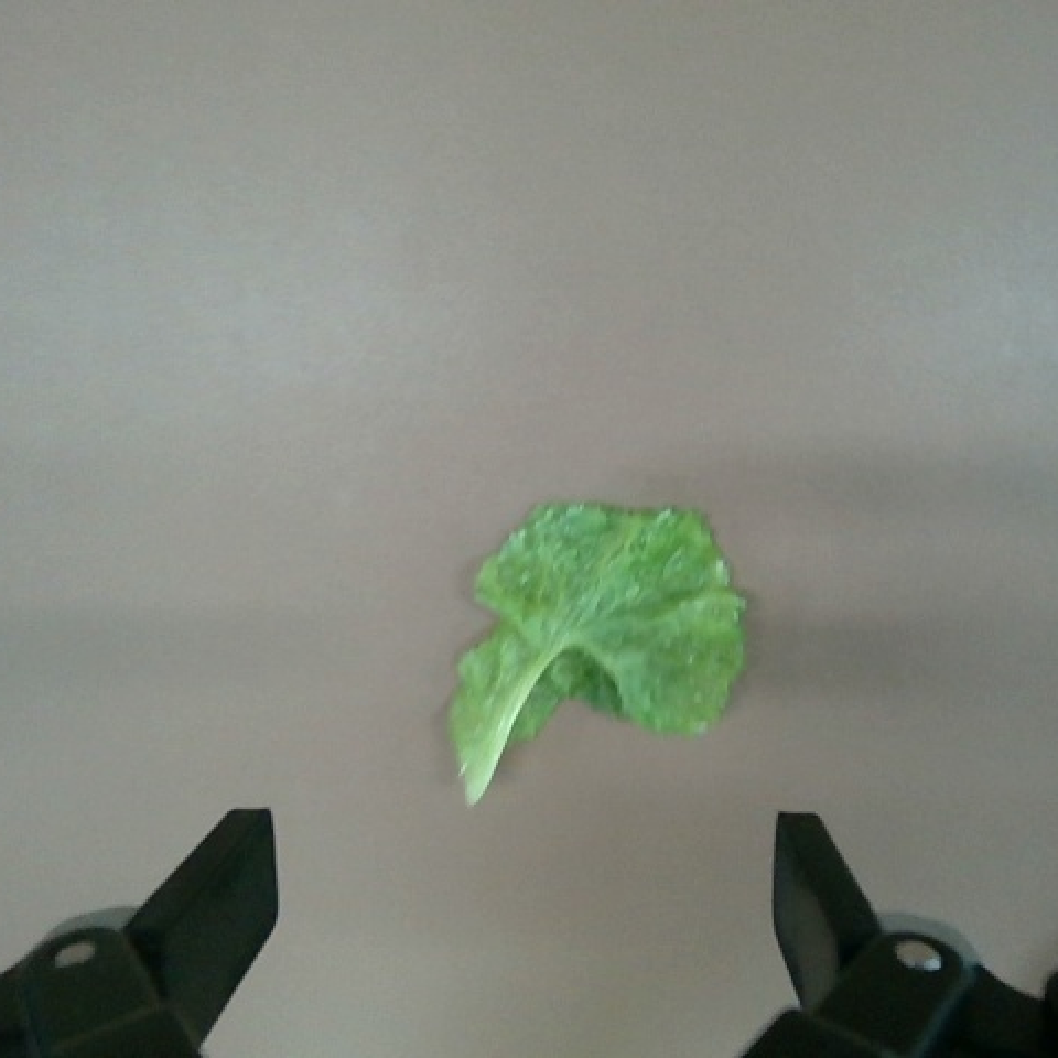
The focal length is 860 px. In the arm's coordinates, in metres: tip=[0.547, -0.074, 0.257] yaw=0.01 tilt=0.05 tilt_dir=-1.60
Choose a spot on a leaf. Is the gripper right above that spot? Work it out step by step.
Leaf: at (618, 605)
Where the gripper would land: (557, 598)
Gap right in the picture: about 0.029 m
Gap up in the picture: about -0.003 m
Picture right, in the arm's axes = (cos(yaw), sin(yaw)) = (cos(0.01), sin(0.01)) = (1.000, 0.010)
Picture up, in the arm's axes = (-sin(yaw), cos(yaw)) = (-0.010, 1.000)
Move = gap right * picture right + gap up * picture up = 0.029 * (1.000, 0.010) + (-0.003) * (-0.010, 1.000) = (0.029, -0.003) m
Target = tip + move = (0.547, -0.074) + (0.029, -0.003) = (0.576, -0.077) m
Length of the move = sqrt(0.029^2 + (-0.003)^2) = 0.029 m
Lined up (within 0.02 m)? 0.029 >= 0.02, so no
